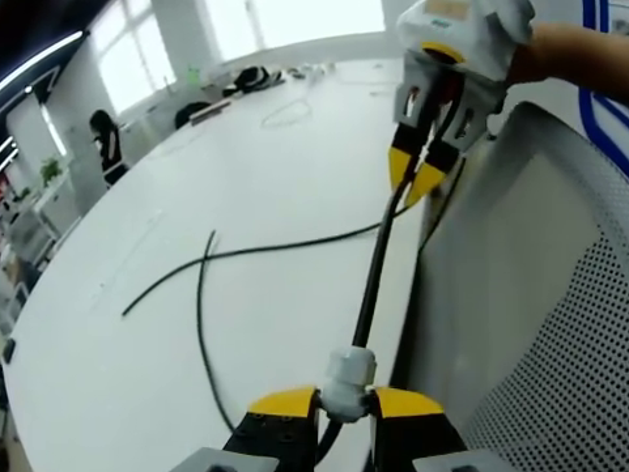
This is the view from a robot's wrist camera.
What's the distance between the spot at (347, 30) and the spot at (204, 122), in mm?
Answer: 1353 millimeters
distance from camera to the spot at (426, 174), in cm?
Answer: 20 centimeters
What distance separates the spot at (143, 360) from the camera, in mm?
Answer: 318 millimeters
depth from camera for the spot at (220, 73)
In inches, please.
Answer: 89 inches
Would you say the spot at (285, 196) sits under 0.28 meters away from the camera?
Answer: no
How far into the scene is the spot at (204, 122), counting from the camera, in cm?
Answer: 115 centimeters
